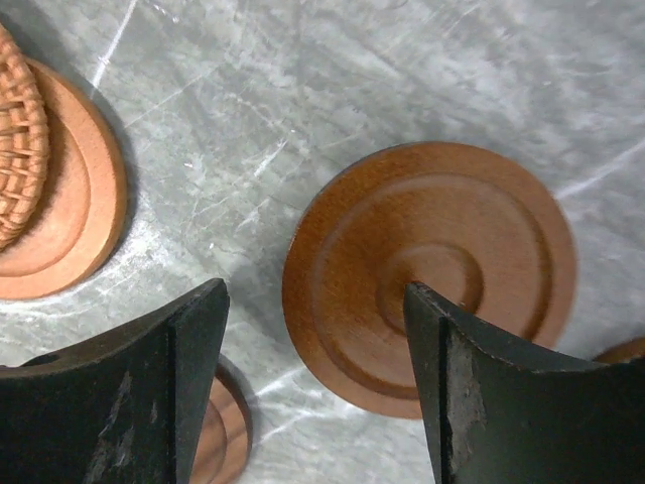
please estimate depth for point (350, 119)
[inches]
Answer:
5.6 inches
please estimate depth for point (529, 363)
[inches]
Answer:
2.7 inches
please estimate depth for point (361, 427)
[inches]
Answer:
6.8 inches
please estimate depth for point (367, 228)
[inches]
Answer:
5.7 inches
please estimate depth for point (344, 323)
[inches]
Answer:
6.1 inches
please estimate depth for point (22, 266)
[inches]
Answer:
5.7 inches
